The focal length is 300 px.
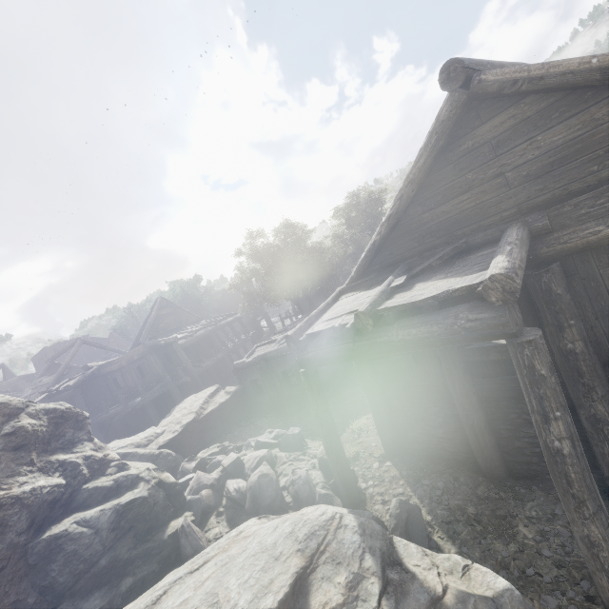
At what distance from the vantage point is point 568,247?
16.2 feet

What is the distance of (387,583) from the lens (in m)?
4.07

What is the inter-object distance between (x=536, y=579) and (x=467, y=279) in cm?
472

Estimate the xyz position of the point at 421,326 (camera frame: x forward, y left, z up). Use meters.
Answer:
(4.80, -1.84, -0.35)

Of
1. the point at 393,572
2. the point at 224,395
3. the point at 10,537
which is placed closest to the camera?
the point at 393,572

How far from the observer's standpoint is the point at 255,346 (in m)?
18.4

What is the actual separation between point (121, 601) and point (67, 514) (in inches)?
80.7

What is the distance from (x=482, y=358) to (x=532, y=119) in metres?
4.28

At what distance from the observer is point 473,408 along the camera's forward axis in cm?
652

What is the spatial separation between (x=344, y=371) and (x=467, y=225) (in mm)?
11168

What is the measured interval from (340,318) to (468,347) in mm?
2762

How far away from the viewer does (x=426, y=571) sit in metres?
4.17

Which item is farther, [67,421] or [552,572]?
[67,421]

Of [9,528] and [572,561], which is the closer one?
[572,561]

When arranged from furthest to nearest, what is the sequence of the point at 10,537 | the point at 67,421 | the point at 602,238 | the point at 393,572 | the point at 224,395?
the point at 224,395, the point at 67,421, the point at 10,537, the point at 602,238, the point at 393,572

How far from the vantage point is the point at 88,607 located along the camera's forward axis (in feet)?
18.2

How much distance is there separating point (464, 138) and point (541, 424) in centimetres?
474

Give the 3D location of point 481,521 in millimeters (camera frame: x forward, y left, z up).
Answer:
(5867, -3401, -4190)

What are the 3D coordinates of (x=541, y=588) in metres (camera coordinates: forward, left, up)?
(4.52, -3.53, -4.22)

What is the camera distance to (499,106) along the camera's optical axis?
194 inches

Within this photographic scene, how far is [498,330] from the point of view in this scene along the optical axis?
3.99 metres

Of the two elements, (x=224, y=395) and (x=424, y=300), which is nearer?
(x=424, y=300)

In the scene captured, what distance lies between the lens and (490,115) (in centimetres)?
505
